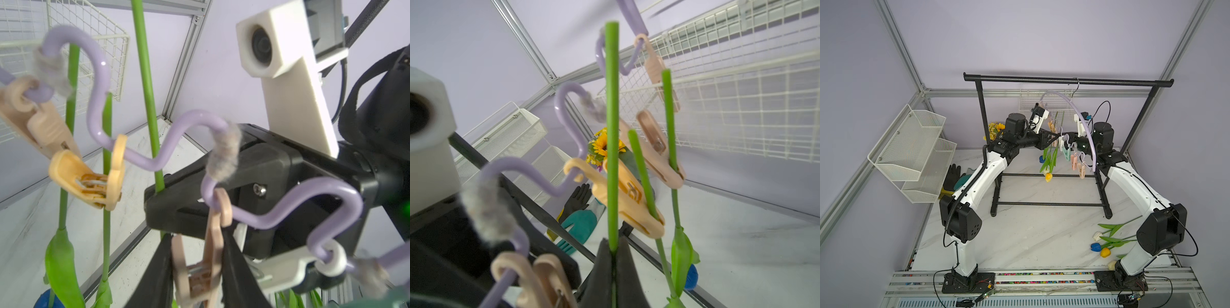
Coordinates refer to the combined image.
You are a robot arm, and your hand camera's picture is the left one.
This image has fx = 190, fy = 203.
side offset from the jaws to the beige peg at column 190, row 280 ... left: 0.4 centimeters
